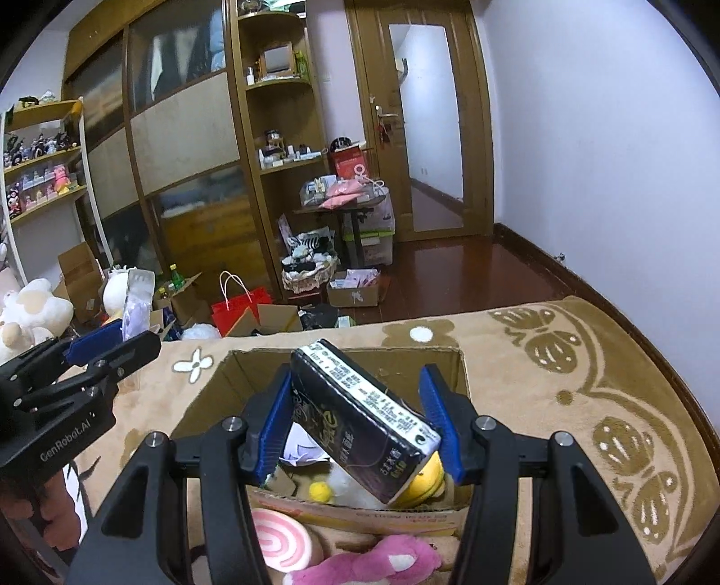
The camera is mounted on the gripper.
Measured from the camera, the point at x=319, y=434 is 0.11 m away.
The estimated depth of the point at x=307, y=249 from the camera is 1.33 m.
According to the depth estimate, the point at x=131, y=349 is 0.12 m from the camera.
